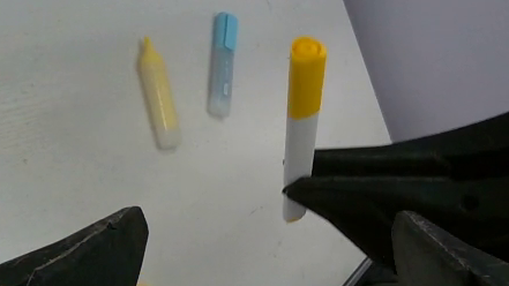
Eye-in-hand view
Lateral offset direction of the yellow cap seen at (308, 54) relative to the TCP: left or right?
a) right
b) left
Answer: a) right
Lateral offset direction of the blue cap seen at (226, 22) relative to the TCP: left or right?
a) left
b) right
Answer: a) left
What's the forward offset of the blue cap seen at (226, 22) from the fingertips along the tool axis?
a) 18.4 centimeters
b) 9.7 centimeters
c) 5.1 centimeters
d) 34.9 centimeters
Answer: d) 34.9 centimeters
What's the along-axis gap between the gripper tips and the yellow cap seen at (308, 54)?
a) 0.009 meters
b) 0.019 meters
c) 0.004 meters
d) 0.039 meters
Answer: d) 0.039 meters
